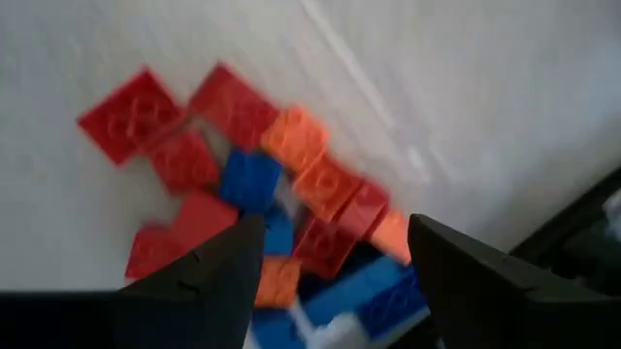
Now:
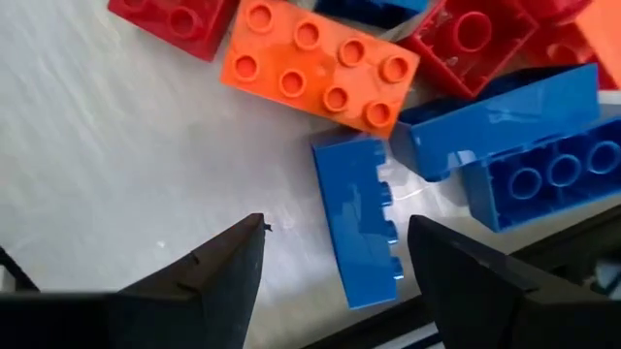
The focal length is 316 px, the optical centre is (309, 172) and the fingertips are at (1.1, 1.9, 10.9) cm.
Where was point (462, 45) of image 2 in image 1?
[319, 253]
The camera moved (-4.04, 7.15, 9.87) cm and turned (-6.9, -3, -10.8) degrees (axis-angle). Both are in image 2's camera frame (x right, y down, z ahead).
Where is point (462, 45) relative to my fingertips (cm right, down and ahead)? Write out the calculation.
Same point in image 1: (319, 253)
Lens distortion: small
Corrected for the turn = (319, 253) rotated by (6.9, 3, 10.8) degrees = (324, 216)
Disparity in y = 216 - 45 = 171 px
Pixels from centre = 216 - 172 = 44 px
Depth = (focal length * move down - pixels from centre * move ahead) / disparity = (316 * 7.15 - 44 * 9.87) / 171 = (2259.4 - 434.28) / 171 = 1825.12 / 171 = 10.7 cm
Right of the camera = (x - centre x) * depth / focal length = (462 - 309) * 10.7 / 316 = 5.2 cm
Down from the camera = (y - centre y) * depth / focal length = (45 - 172) * 10.7 / 316 = -4.3 cm
Offset = (right, down, depth) - fingertips = (5.2, -4.3, 10.7) - (1.1, 1.9, 10.9) = (4.1, -6.2, -0.2) cm
Would closing now pinch that exact spot? no
